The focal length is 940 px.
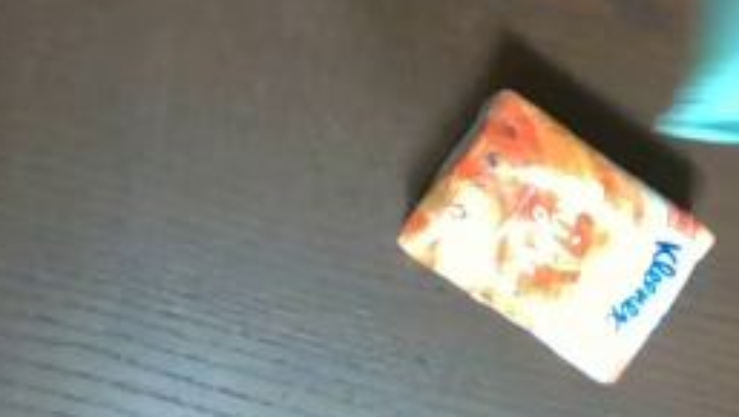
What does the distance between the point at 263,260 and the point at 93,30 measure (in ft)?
0.27

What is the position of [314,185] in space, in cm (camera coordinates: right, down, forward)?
(-1.5, -0.7, 28.3)

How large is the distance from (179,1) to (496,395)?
15.0 cm

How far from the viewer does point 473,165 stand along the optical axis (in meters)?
0.25

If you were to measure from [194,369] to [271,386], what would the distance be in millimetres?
23

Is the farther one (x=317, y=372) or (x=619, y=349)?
(x=317, y=372)

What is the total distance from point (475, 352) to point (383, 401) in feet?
0.10

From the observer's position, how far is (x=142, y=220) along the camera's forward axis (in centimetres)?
28.5

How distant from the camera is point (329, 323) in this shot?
0.29 metres

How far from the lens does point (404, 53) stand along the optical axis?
27.9 centimetres

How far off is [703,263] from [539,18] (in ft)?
0.30

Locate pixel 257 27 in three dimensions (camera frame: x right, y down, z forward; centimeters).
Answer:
(-3.1, -5.3, 27.9)

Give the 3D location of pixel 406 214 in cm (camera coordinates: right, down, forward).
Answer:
(1.2, 0.2, 28.3)

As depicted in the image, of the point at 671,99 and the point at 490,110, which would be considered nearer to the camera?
the point at 490,110

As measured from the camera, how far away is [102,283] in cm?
28.7

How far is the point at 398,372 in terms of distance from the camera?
0.29 m

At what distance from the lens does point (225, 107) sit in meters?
0.28

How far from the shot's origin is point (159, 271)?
0.940ft

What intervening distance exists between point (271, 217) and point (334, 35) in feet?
0.19

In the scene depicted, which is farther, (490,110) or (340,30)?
(340,30)

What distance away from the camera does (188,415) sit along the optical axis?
290 mm
